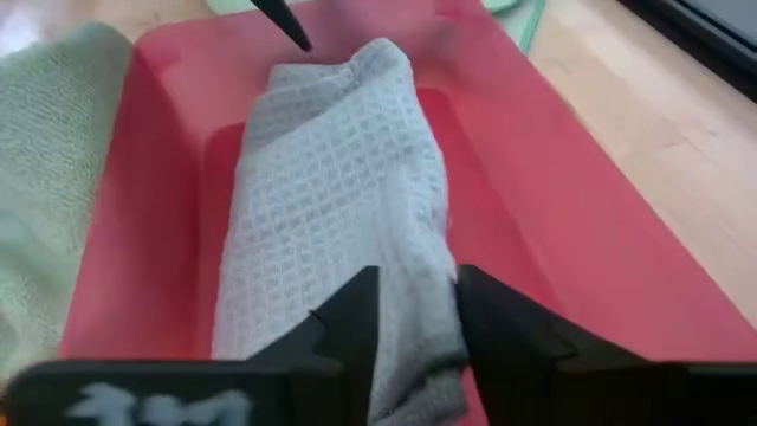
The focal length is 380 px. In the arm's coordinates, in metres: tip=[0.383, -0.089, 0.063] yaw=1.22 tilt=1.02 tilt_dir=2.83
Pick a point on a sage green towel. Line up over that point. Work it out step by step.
Sage green towel: at (62, 77)
Going straight down, the gripper lands at: (417, 280)
Offset right in the picture: about -0.128 m
Offset up in the picture: about 0.073 m
Picture right, in the arm's axes = (cos(yaw), sin(yaw)) = (cos(1.22), sin(1.22)) = (0.344, 0.939)
Picture up, in the arm's axes = (-sin(yaw), cos(yaw)) = (-0.939, 0.344)
Move = offset right * picture right + offset up * picture up = -0.128 * (0.344, 0.939) + 0.073 * (-0.939, 0.344) = (-0.113, -0.095) m
Goal = tip + move = (0.383, -0.089) + (-0.113, -0.095) = (0.270, -0.184) m
Length of the move = sqrt((-0.113)^2 + (-0.095)^2) = 0.148 m
Lined up before the move (within 0.02 m)? 0.148 >= 0.02, so no
